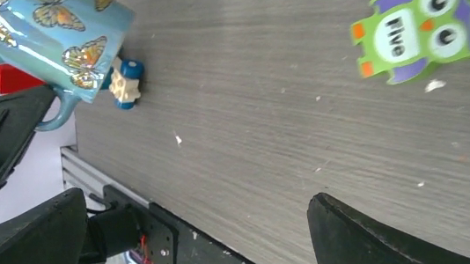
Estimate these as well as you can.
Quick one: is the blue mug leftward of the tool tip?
Yes
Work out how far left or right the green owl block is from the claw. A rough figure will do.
5 inches to the right
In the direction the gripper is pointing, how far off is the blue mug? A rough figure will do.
7 inches
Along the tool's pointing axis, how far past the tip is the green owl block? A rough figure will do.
4 inches
